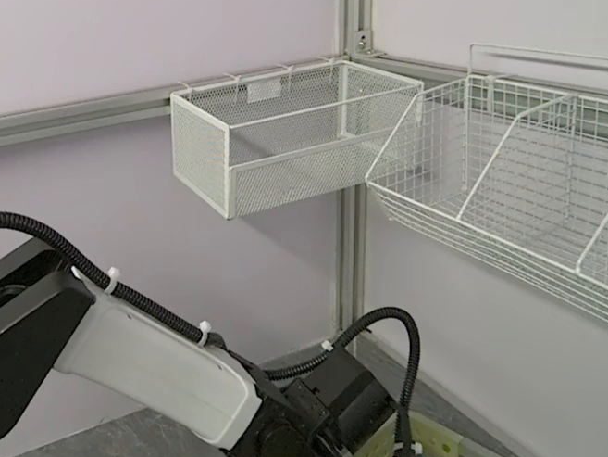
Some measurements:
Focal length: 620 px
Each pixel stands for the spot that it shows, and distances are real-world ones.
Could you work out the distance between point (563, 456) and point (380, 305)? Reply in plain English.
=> The Euclidean distance from point (563, 456) to point (380, 305) measures 289 mm.
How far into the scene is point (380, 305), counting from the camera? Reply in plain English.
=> The distance from the camera to point (380, 305) comes out to 1012 mm.
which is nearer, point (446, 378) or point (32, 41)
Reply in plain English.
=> For point (446, 378) versus point (32, 41), closer to the camera is point (32, 41).
